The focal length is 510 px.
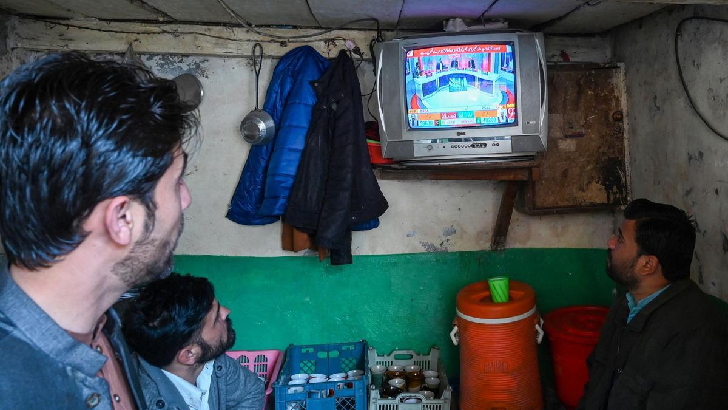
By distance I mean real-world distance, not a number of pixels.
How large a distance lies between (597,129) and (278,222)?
1883mm

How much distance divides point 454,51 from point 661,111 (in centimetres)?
110

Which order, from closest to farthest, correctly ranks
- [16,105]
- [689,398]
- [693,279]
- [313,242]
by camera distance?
[16,105]
[689,398]
[693,279]
[313,242]

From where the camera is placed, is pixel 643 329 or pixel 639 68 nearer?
pixel 643 329

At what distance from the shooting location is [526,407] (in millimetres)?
2596

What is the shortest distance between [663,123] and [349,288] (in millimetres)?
1893

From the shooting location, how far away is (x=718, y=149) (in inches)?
84.2

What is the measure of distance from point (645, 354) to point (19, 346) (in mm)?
1929

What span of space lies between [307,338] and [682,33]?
252cm

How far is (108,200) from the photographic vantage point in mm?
863

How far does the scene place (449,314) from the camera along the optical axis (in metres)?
3.13

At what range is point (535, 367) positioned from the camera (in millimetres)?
2654

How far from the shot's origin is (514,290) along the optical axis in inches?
106

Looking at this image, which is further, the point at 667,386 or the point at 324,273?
the point at 324,273

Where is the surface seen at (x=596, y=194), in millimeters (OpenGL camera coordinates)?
(1291, 57, -2863)

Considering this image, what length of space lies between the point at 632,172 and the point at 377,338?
1754 millimetres

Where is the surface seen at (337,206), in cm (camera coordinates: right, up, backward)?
(-13, -1, -262)

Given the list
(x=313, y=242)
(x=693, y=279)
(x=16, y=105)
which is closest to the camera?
(x=16, y=105)

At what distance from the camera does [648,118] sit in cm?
266

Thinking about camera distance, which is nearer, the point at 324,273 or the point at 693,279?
the point at 693,279

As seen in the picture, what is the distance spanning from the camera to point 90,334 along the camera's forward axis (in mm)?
1013

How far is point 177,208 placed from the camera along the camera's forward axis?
983 mm

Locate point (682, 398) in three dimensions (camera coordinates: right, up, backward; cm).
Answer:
(108, -65, -174)
